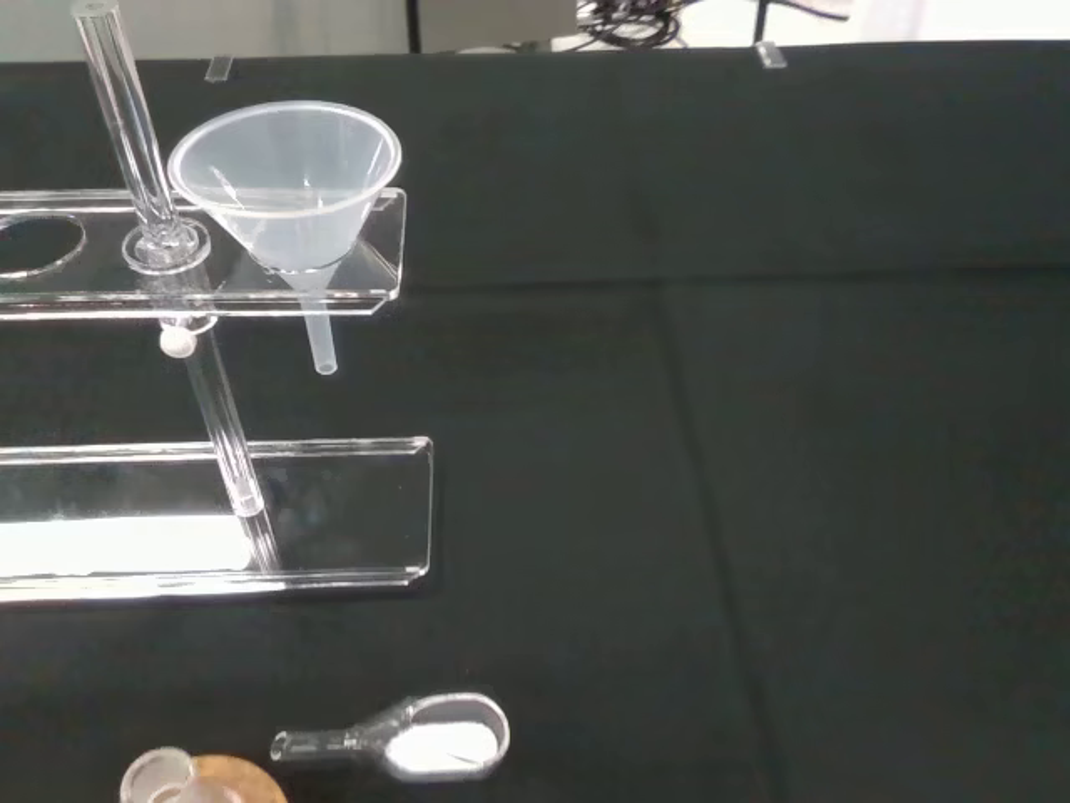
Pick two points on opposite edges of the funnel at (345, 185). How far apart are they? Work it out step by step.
True size ≈ 7.4 cm
Opposite edges: (253, 258), (398, 144)
Size in pixels = √((398 - 253)² + (258 - 144)²) = 184 px
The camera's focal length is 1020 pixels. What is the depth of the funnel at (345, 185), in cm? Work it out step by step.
Depth = focal length × true size / size in pixels = 1020 × 7.4 / 184 = 41.0 cm
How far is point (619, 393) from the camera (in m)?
0.633
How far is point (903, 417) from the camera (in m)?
0.623
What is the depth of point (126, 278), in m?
0.415
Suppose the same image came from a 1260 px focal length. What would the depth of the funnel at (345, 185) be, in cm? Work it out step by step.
Depth = focal length × true size / size in pixels = 1260 × 7.4 / 184 = 50.7 cm
